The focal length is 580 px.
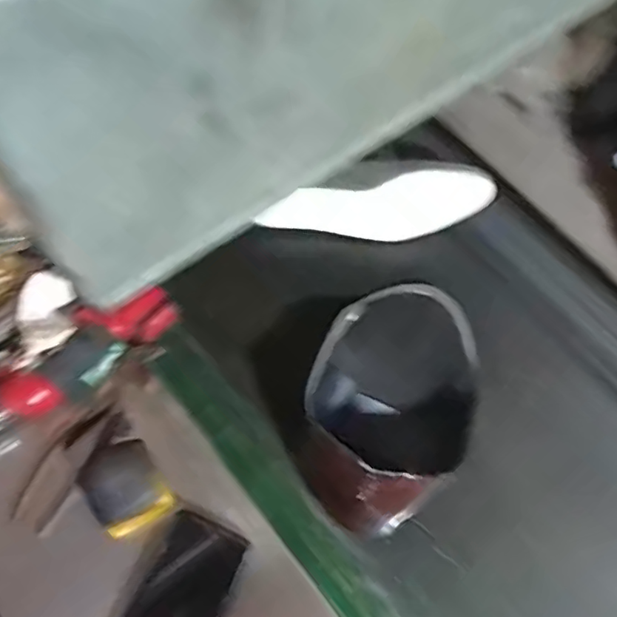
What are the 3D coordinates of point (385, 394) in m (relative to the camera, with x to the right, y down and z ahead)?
(0.085, 0.096, 0.652)

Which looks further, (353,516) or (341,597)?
(341,597)

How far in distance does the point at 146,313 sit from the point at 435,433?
1.039ft

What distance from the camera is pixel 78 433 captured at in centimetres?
58.0

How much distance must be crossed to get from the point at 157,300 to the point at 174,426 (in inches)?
5.16

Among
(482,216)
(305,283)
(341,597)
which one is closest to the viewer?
(341,597)

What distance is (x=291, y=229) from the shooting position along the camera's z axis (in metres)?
0.757

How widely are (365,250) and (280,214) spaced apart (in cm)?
12.5

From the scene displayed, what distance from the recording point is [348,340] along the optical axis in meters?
0.629

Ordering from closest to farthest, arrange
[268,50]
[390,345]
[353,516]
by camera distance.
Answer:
[268,50]
[353,516]
[390,345]

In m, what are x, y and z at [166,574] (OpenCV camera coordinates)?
(-0.128, 0.240, 0.528)

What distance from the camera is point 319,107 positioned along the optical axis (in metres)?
0.203

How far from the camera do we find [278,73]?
167 mm

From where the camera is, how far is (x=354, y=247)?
773 mm

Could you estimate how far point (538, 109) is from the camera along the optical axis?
0.833 m

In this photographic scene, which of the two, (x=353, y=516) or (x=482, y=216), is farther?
(x=482, y=216)

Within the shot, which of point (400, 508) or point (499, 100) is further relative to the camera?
point (499, 100)

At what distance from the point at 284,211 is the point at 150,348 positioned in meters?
0.236

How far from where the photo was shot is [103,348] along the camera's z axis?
620 mm

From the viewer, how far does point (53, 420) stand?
1.913 ft

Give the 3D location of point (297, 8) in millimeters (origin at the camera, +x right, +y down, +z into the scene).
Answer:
(-3, -75, 146)

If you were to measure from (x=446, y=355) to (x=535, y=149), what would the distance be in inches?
15.87

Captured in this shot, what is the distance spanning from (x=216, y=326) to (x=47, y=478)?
307 millimetres
